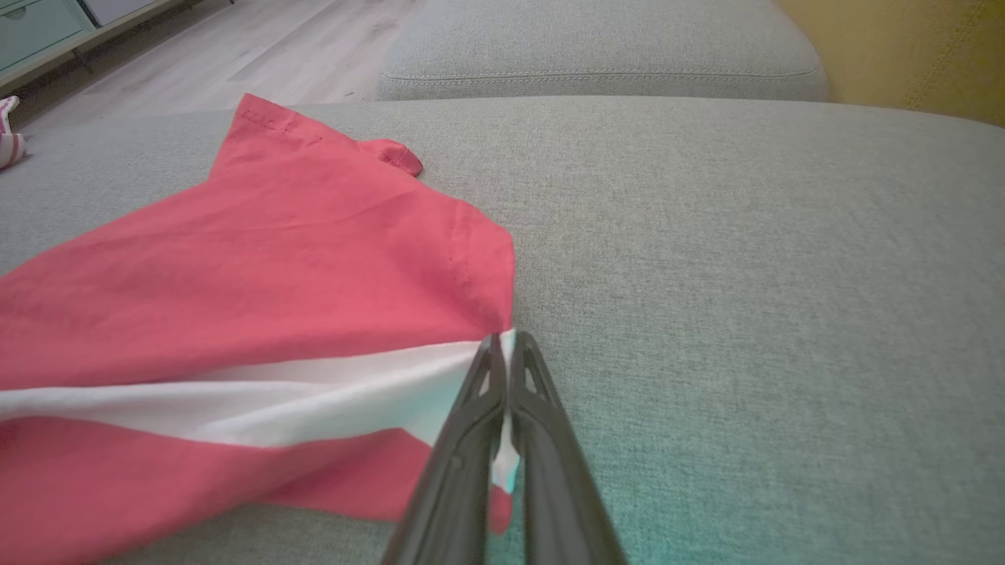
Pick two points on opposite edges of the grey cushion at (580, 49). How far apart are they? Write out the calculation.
Physical size ≈ 49.9 cm
Edges: (392, 49), (813, 50)
Size in pixels = √((813 − 392)² + (50 − 49)²) = 421 px
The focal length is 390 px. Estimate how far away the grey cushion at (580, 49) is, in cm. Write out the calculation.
Distance = focal length × physical size / size in pixels = 390 × 49.9 / 421 = 46.2 cm
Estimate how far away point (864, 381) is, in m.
0.134
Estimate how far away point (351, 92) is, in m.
1.237
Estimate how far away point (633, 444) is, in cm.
12.7
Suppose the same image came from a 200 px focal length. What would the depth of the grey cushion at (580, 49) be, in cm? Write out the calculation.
Distance = focal length × physical size / size in pixels = 200 × 49.9 / 421 = 23.7 cm
